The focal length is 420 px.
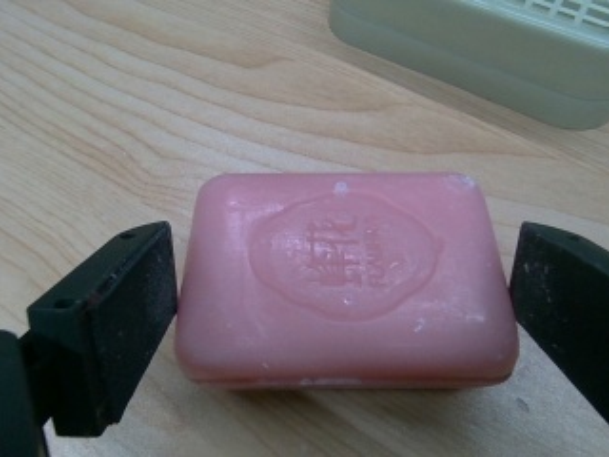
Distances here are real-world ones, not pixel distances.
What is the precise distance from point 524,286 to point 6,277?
0.468 ft

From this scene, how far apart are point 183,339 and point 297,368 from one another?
0.025 metres

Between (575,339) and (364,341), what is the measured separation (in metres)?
0.040

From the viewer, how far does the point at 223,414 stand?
10.6cm

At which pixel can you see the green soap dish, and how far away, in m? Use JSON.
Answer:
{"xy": [514, 58], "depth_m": 0.144}

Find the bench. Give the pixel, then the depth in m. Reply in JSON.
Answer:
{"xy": [48, 115], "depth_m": 0.158}

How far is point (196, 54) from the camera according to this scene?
174 millimetres

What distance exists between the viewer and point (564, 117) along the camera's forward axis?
149mm

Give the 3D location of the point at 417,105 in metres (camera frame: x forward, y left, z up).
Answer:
(0.158, -0.043, 0.047)

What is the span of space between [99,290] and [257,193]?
0.125 feet

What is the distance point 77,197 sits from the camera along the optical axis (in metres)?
0.139

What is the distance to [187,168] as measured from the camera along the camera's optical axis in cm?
14.5

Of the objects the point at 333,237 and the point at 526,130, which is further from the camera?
the point at 526,130

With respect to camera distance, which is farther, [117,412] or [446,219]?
[446,219]

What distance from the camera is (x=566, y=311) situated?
0.077 m

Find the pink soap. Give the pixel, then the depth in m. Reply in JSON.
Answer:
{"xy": [347, 277], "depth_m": 0.082}

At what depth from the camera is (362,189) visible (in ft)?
0.298

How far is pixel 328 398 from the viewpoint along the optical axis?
0.108 meters

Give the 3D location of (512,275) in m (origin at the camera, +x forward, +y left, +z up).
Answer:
(0.092, -0.046, -0.010)

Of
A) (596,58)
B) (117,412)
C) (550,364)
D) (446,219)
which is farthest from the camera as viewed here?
(596,58)
